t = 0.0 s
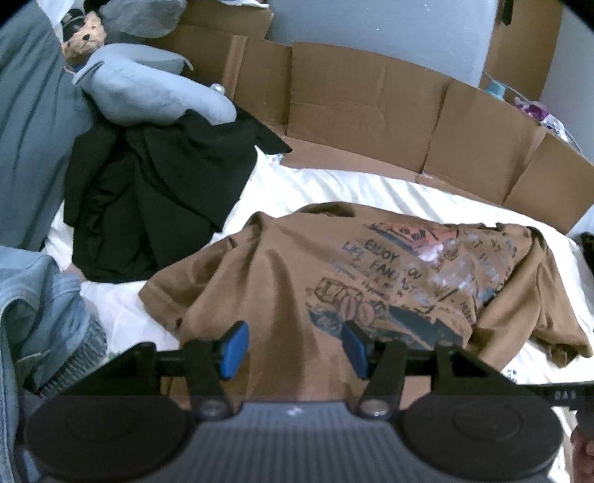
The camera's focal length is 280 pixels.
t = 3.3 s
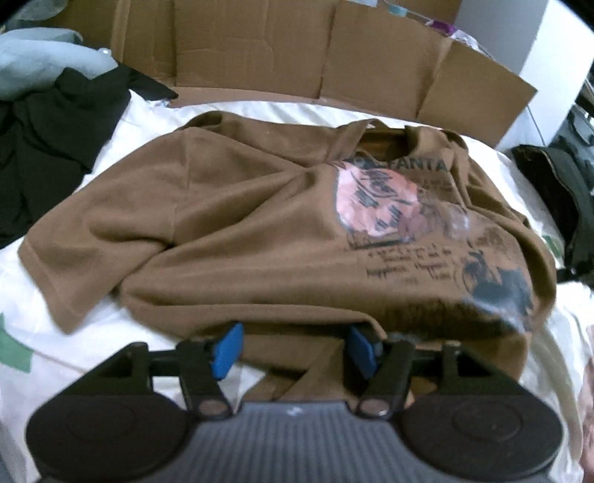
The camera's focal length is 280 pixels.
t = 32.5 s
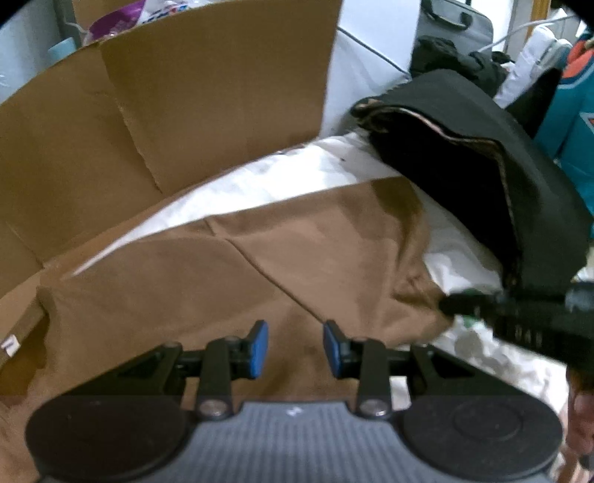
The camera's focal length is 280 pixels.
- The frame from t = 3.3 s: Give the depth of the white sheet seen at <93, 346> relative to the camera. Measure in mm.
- 156 millimeters
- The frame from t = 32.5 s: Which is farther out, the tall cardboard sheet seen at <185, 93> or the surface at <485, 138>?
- the tall cardboard sheet seen at <185, 93>
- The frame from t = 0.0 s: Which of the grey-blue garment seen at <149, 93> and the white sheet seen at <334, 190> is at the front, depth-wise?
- the grey-blue garment
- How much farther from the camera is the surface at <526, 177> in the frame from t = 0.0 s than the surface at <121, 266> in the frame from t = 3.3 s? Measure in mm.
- 233 millimeters
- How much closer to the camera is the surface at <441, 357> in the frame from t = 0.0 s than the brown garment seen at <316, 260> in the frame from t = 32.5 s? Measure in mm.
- 153 millimeters
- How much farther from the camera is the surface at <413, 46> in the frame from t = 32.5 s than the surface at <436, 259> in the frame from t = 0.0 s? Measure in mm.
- 92 millimeters
